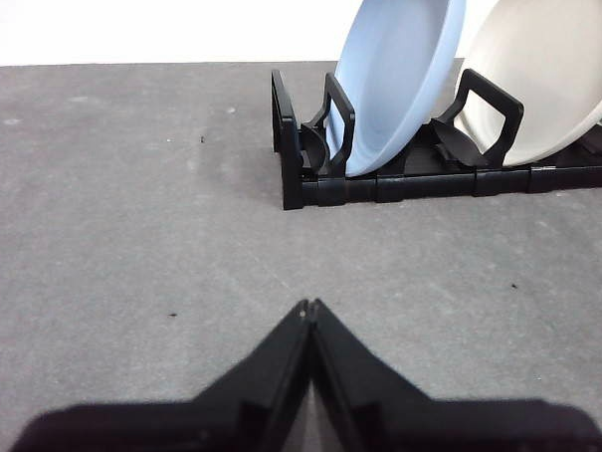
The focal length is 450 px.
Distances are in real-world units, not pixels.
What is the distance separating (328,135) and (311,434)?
28.1 centimetres

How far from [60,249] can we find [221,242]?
111mm

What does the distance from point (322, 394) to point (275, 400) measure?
26 millimetres

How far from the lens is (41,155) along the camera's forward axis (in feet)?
1.423

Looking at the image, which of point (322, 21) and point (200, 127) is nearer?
point (200, 127)

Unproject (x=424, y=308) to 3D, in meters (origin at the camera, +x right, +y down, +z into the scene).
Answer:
(0.077, 0.051, 0.281)

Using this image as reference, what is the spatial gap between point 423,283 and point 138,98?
16.80 inches

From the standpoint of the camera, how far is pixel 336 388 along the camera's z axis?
83 millimetres

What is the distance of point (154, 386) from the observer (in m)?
0.235

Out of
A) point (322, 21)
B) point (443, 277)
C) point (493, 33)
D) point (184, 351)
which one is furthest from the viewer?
point (322, 21)

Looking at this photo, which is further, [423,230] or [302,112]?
[302,112]

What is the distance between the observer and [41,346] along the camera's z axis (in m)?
0.255

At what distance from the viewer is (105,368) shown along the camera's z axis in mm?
244

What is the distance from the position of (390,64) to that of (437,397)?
11.02 inches

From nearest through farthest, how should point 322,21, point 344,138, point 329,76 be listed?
point 344,138 → point 329,76 → point 322,21

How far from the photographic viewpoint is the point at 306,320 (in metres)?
0.114

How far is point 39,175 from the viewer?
404 mm

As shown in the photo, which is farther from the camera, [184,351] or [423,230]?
[423,230]

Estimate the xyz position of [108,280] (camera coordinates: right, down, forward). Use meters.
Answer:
(-0.125, 0.035, 0.298)

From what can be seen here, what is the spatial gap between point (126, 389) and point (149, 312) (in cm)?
5.3

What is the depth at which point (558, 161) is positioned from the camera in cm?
42.8

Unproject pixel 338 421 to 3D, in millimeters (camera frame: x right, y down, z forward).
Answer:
(7, 36, 83)

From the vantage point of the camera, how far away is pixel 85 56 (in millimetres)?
662
